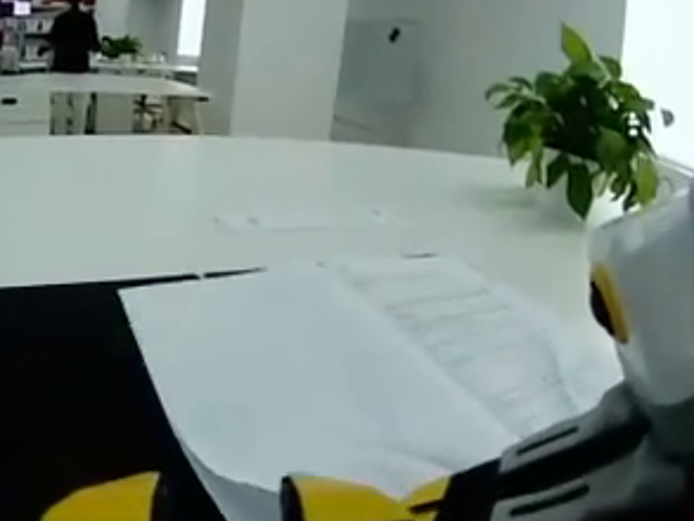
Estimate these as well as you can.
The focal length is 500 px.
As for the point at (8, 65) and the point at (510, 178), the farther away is the point at (8, 65).
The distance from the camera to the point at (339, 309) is 0.40 metres.
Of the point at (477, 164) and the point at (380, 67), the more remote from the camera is the point at (380, 67).
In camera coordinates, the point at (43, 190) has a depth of 0.56 metres.
